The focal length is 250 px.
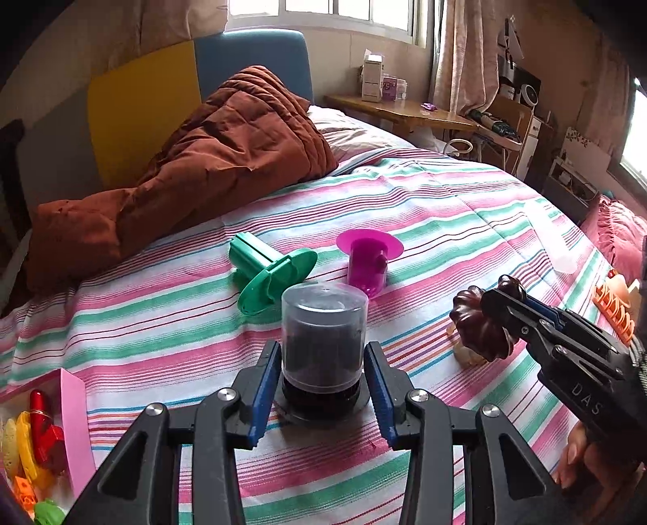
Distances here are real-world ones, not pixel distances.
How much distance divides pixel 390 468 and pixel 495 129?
1.683 metres

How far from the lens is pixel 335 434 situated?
13.0 centimetres

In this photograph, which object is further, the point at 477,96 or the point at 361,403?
the point at 477,96

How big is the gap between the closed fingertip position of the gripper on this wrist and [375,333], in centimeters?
6.3

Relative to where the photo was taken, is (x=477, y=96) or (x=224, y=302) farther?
(x=477, y=96)

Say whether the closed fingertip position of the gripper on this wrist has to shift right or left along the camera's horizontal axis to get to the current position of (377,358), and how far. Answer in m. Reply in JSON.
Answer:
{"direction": "right", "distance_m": 0.024}

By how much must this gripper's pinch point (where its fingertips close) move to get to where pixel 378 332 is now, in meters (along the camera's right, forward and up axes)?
(0.043, 0.049, -0.003)

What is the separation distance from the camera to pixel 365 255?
188 millimetres

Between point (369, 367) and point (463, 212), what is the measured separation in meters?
0.289

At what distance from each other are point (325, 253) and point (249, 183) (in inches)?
5.21

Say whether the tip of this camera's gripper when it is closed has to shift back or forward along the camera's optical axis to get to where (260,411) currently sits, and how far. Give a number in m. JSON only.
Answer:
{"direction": "back", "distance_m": 0.057}

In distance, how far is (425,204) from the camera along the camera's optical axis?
0.291 metres

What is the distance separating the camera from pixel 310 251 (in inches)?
7.60

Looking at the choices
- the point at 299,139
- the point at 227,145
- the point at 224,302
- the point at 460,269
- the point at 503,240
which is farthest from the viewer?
the point at 299,139

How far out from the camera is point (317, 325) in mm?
103

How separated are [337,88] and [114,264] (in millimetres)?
1192

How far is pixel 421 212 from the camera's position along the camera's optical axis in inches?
10.93

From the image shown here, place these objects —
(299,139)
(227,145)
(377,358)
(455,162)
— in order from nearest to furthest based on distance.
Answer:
1. (377,358)
2. (227,145)
3. (299,139)
4. (455,162)

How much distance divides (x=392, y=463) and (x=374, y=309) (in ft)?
0.386

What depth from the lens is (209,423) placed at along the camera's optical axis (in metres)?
0.061

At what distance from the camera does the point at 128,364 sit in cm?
14.6

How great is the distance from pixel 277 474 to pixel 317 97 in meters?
1.249

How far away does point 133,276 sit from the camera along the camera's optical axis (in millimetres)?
207

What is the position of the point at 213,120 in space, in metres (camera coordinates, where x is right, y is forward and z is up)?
(-0.168, 0.302, 0.254)

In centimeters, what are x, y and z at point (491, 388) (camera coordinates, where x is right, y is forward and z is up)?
(12.8, 14.3, -8.0)

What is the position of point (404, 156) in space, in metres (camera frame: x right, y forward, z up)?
(0.158, 0.407, 0.239)

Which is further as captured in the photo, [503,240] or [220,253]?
[503,240]
